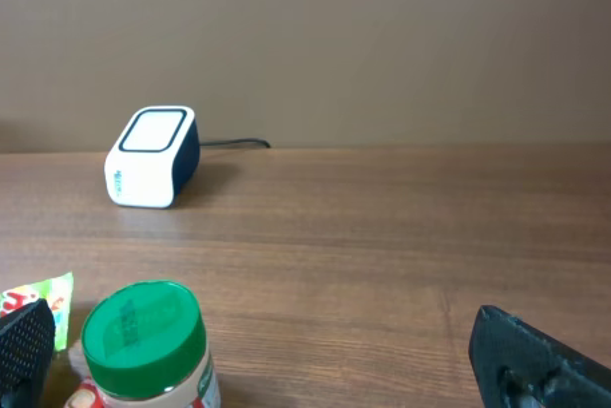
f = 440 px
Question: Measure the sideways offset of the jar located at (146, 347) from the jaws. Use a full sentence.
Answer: Laterally, the jar located at (146, 347) lies away from the gripper tips by 6 centimeters to the left.

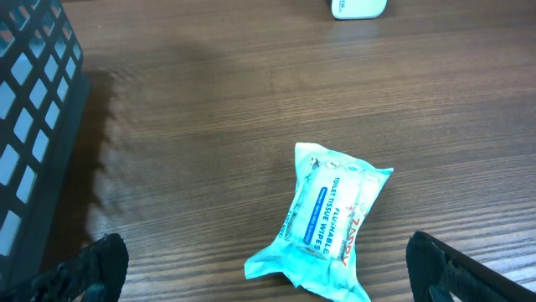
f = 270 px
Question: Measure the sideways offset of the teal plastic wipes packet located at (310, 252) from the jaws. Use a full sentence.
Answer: Laterally, the teal plastic wipes packet located at (310, 252) lies away from the gripper tips by 3 centimeters to the right.

